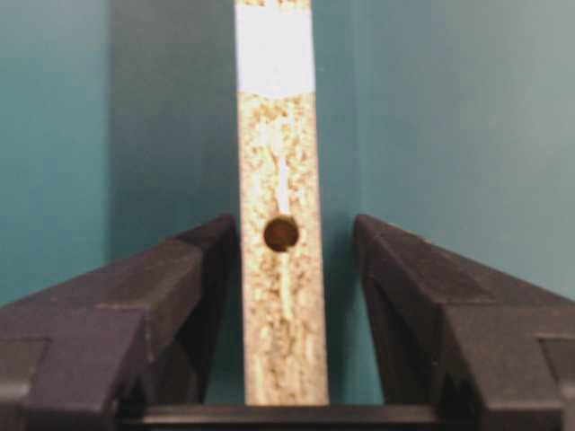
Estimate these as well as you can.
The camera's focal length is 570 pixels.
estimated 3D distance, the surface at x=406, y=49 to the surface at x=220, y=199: 6.8 cm
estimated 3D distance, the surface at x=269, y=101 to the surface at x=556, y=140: 9.0 cm
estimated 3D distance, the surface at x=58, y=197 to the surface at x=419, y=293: 10.8 cm
